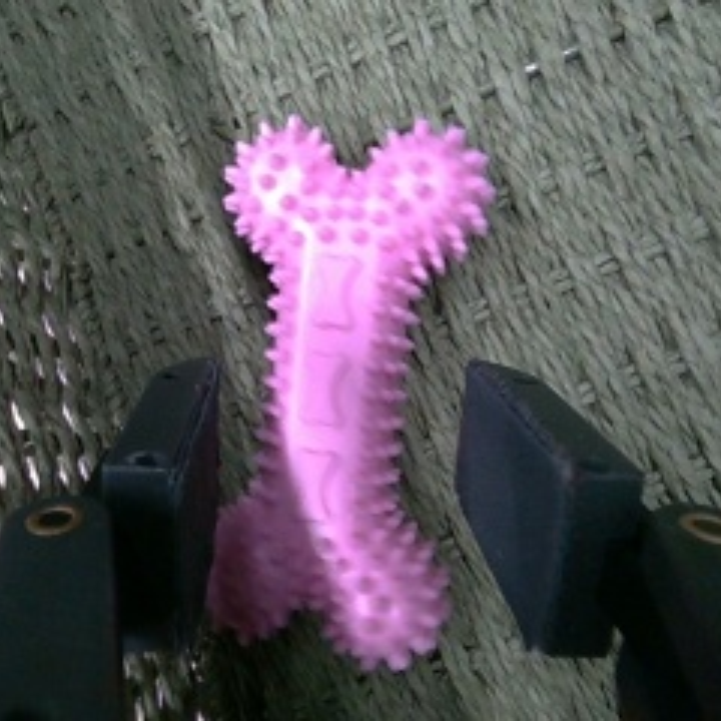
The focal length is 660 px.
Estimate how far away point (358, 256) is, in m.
0.137
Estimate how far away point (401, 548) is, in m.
0.137
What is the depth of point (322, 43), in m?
0.167
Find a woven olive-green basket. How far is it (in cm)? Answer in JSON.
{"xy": [686, 277], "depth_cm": 15.0}
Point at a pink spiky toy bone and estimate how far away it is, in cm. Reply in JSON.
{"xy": [352, 232], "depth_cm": 13.7}
